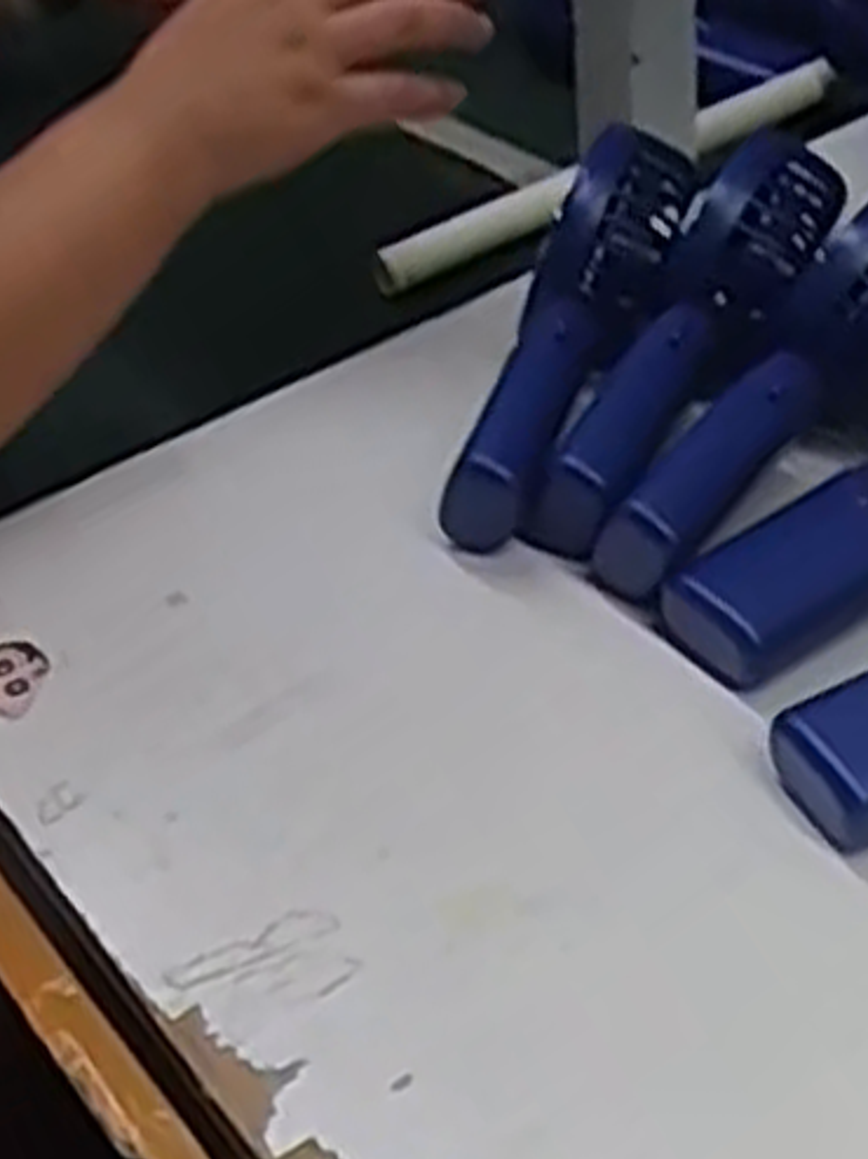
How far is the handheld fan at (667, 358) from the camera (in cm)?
58.2
